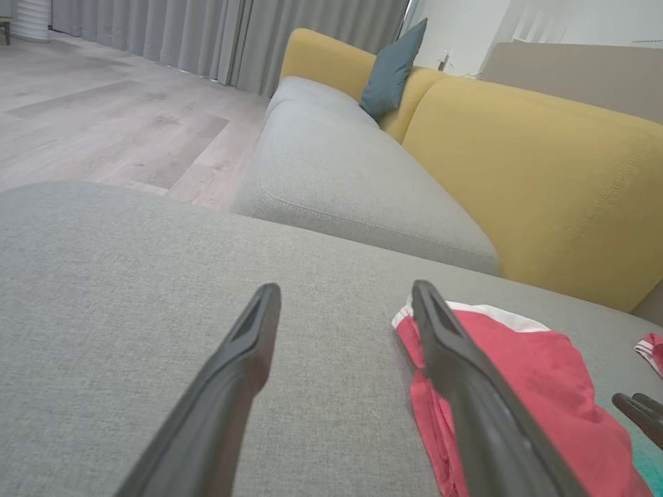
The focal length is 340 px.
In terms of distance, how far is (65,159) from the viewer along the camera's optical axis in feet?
3.791

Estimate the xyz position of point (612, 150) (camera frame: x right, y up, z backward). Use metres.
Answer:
(0.516, 0.182, -0.595)

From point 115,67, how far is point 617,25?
3036mm

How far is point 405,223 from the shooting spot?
656mm

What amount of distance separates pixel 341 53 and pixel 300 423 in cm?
284.0

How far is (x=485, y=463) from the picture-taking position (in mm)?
57

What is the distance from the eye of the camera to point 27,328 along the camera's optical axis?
0.205 meters

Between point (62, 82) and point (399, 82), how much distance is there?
5.934 ft

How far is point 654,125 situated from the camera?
1.947 ft

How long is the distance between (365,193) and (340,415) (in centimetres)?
52.0

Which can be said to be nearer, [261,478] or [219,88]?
[261,478]

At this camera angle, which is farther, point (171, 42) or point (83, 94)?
point (171, 42)

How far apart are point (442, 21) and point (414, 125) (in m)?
1.344

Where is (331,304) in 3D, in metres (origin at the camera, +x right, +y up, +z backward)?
(0.000, -0.051, -0.305)

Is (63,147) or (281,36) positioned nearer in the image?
(63,147)

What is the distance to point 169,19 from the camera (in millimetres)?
3110

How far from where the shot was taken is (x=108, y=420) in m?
0.173

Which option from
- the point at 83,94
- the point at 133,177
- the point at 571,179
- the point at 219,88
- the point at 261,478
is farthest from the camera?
the point at 219,88

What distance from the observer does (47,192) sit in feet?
1.166

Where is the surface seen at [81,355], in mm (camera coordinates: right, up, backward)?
(-149, -64, -200)

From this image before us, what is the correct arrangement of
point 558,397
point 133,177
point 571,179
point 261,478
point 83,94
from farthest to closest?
point 83,94 → point 133,177 → point 571,179 → point 558,397 → point 261,478

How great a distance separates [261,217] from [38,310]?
39.8cm

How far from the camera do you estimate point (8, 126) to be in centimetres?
122.7
